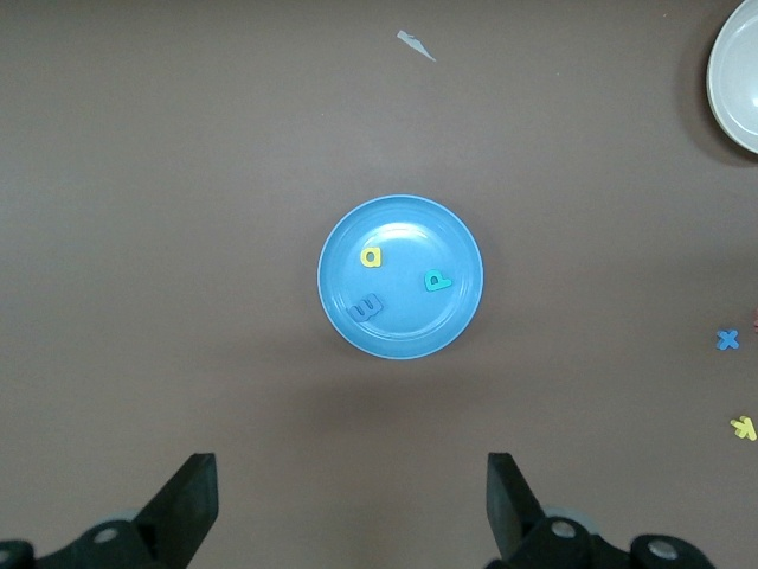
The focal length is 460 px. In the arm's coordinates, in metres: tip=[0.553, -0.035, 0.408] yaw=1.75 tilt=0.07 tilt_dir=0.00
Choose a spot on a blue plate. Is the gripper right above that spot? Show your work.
Blue plate: at (400, 272)
Spot straight below the gripper: (378, 289)
Error right in the image ≈ 0.028 m
Error up in the image ≈ 0.021 m
Image right, in the arm's axes = (cos(yaw), sin(yaw)) = (cos(1.75), sin(1.75)) = (-0.178, 0.984)
Image up, in the arm's axes = (-sin(yaw), cos(yaw)) = (-0.984, -0.178)
Move = error right · image right + error up · image up = 0.028 · (-0.178, 0.984) + 0.021 · (-0.984, -0.178) = (-0.026, 0.024) m
New position = tip + move = (0.553, -0.035) + (-0.026, 0.024) = (0.527, -0.011) m
Length of the move = √((-0.026)² + 0.024²) = 0.035 m
Lined up (within 0.02 m)? 0.035 ≥ 0.02, so no
